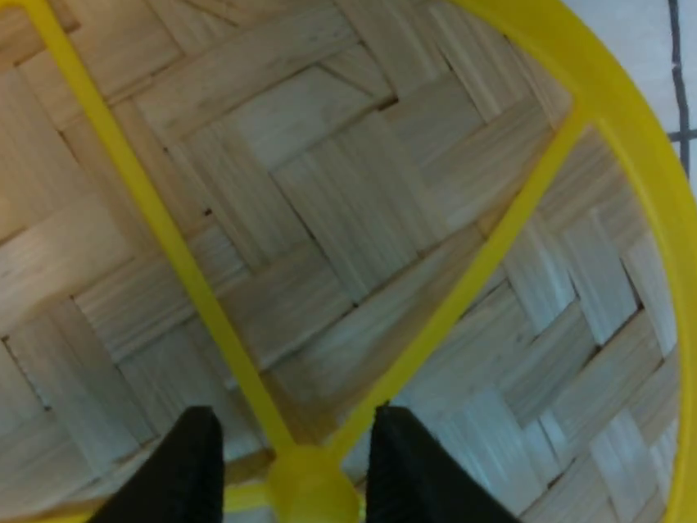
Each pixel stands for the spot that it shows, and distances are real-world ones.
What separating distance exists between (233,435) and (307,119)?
0.194 ft

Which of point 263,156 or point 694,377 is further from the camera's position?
point 694,377

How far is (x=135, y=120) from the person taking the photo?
12.9 centimetres

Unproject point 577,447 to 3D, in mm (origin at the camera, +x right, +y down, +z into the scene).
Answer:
(48, 39, 159)

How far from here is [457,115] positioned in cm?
14.8

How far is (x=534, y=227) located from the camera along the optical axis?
15.3 centimetres

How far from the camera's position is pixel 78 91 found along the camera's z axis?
12.7 cm

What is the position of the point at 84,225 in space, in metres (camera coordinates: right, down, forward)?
(-0.045, -0.006, 0.124)

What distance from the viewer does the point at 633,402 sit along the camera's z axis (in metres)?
0.167

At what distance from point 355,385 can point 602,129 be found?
0.259 ft

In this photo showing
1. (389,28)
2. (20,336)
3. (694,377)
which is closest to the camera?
(20,336)

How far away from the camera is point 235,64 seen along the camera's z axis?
0.135 meters

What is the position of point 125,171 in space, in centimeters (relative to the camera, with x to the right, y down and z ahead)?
(-3.9, -1.6, 12.6)

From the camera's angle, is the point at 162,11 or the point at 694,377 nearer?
the point at 162,11

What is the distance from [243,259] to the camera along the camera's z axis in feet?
0.427

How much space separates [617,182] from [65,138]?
114 mm

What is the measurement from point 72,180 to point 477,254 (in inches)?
3.02

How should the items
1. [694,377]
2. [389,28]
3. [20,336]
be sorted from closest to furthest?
[20,336], [389,28], [694,377]

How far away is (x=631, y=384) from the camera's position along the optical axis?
0.546 feet

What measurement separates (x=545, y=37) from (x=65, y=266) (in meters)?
0.106

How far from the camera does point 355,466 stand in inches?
5.30
